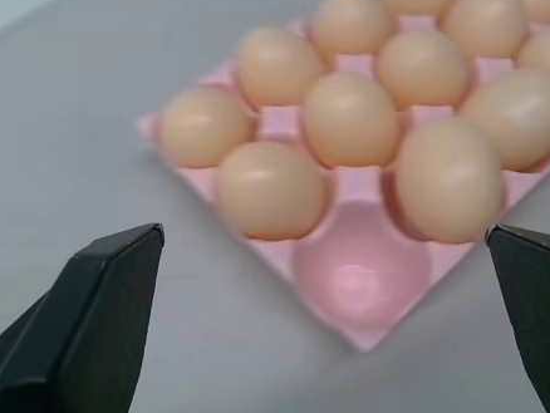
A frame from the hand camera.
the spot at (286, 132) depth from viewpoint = 20.2 cm.
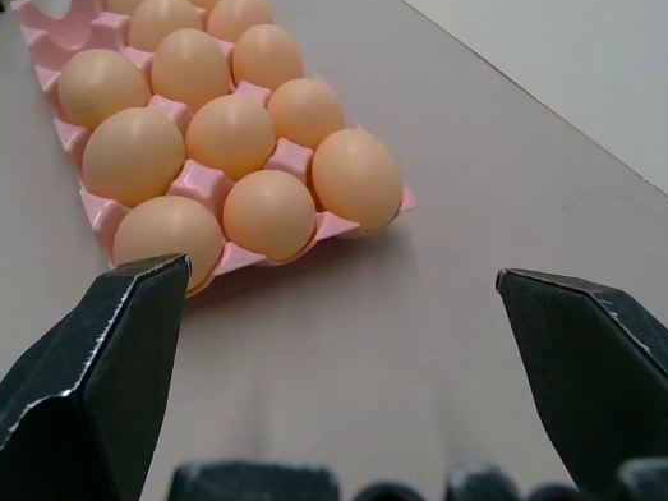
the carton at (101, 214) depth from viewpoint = 19.8 cm.
